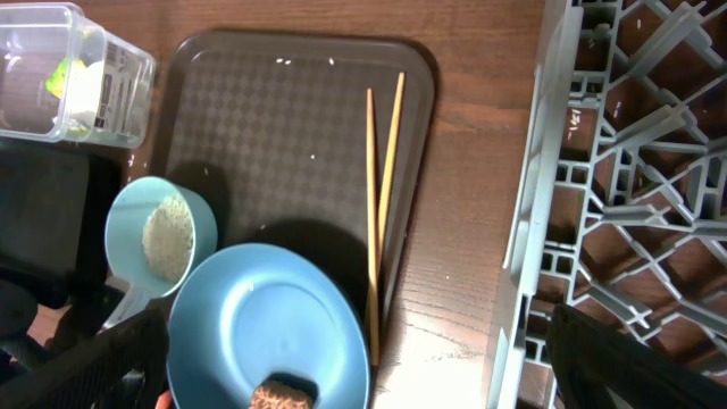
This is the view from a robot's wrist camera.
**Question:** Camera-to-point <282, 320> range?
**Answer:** 0.357 m.

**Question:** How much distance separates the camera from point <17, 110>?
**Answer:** 0.512 m.

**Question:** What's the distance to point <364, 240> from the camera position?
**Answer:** 0.332 m.

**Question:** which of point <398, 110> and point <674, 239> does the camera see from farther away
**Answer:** Point <398, 110>.

